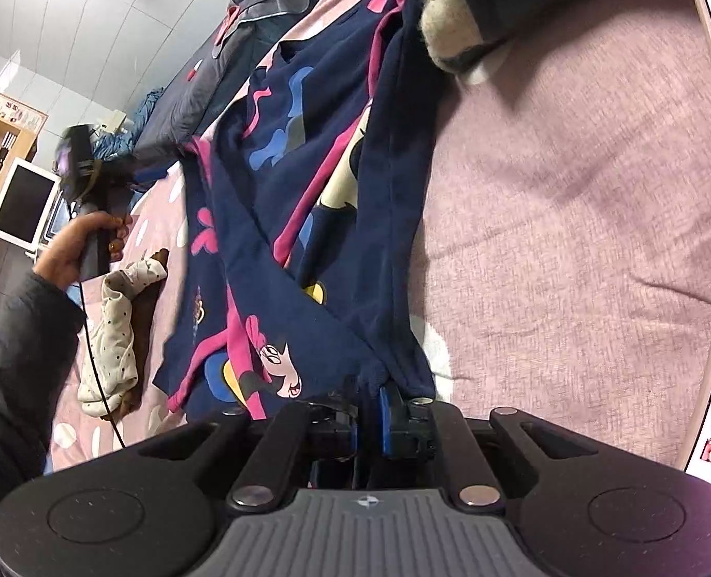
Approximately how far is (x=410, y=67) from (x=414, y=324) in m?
0.143

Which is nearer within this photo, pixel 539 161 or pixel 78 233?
pixel 539 161

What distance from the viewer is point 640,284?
4.16 inches

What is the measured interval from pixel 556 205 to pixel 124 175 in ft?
1.519

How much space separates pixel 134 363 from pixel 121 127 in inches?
94.62

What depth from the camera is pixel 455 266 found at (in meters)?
0.171

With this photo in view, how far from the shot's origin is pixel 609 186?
119 millimetres

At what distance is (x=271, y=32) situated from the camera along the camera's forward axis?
83.8cm

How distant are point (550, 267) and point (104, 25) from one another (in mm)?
2509

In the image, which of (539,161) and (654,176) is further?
(539,161)

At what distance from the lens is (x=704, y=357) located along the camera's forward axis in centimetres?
8.3

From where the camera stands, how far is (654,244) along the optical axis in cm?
10.3

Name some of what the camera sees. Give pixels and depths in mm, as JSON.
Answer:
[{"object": "pink polka-dot bedspread", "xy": [564, 222], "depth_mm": 133}]

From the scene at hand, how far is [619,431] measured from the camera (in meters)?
0.100

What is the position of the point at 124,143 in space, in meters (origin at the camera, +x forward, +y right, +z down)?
(1.807, -1.321, -0.824)

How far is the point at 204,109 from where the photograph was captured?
1165mm

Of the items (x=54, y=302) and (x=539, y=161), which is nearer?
(x=539, y=161)

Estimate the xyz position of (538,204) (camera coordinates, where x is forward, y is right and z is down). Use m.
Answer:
(0.144, 0.075, -0.035)
